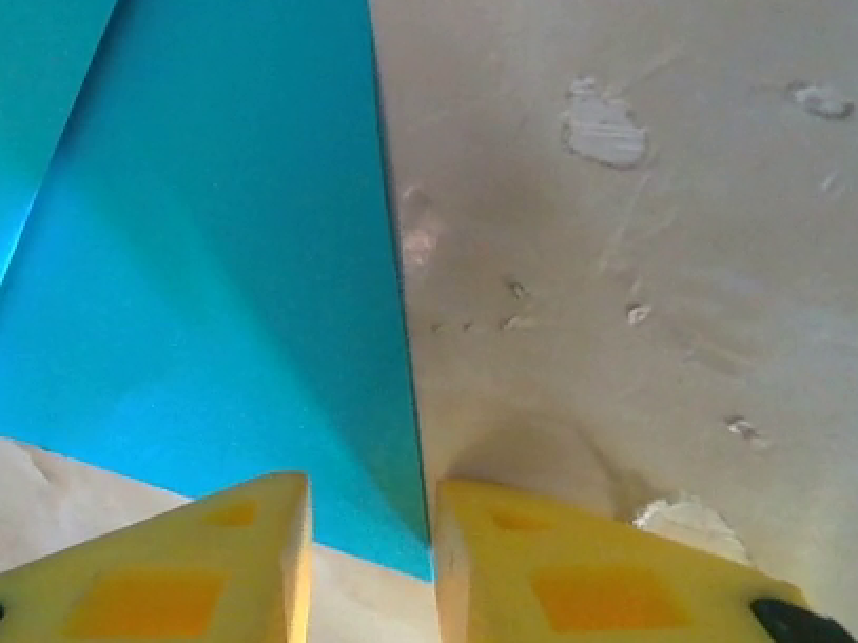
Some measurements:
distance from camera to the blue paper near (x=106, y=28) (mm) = 96
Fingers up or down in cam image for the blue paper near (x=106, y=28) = up
